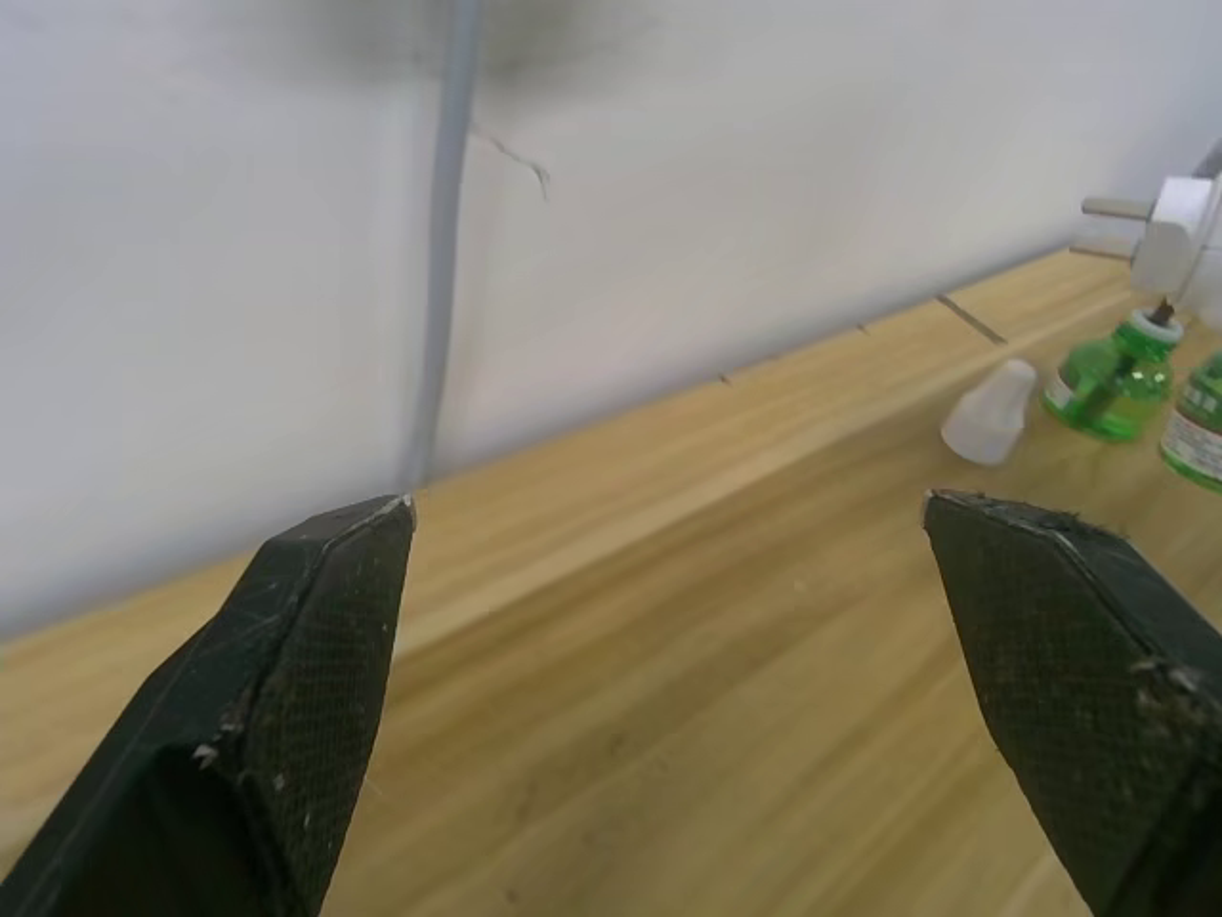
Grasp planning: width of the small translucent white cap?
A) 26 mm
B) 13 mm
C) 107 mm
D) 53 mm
A)
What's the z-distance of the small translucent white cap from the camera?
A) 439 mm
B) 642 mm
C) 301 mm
C)
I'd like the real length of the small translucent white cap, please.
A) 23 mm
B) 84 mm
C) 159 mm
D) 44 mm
D)
